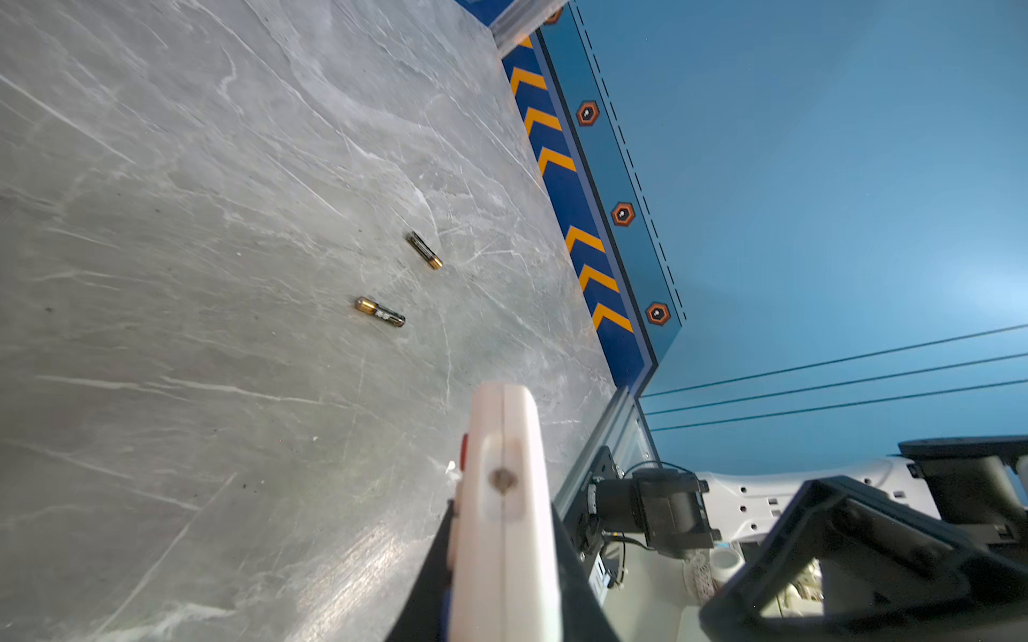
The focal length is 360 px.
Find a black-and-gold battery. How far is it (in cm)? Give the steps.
Pixel: (415, 239)
Endpoints: (408, 233), (440, 267)
Apparent size = √((440 - 408)² + (267 - 233)²) = 47 px
True size ≈ 4.5 cm
Distance from the camera = focal length × true size / apparent size = 360 × 4.5 / 47 = 34.5 cm
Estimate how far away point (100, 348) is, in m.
0.17
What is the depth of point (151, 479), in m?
0.17
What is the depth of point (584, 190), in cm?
73.9
